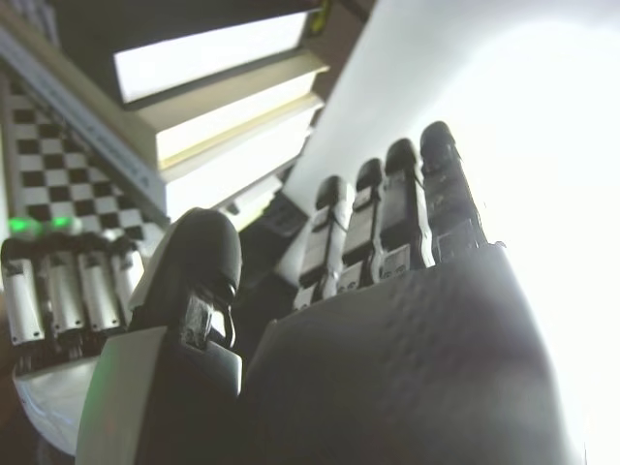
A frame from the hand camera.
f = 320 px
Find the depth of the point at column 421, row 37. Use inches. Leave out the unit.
12.9
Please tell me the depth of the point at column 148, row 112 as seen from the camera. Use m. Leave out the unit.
0.172
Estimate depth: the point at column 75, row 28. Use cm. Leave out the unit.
15.3
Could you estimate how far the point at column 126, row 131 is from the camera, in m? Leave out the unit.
0.191
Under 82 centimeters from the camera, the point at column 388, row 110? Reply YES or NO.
YES
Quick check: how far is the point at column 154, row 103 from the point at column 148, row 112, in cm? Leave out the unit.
0.8
